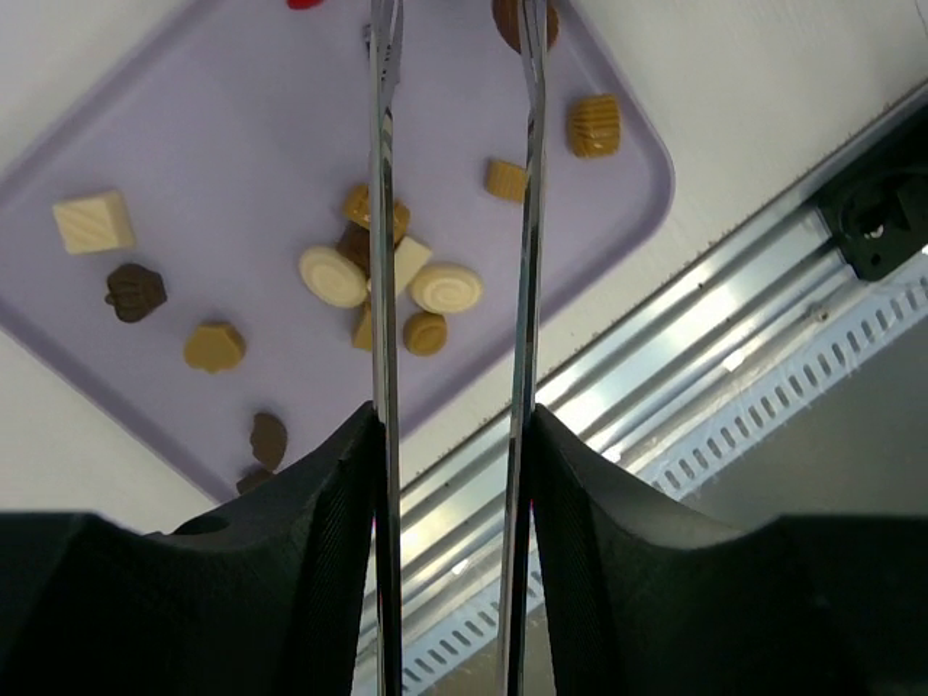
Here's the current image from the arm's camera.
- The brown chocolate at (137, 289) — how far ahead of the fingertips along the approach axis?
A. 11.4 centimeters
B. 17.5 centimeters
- A. 11.4 centimeters
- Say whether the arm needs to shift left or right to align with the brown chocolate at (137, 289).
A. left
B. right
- A. left
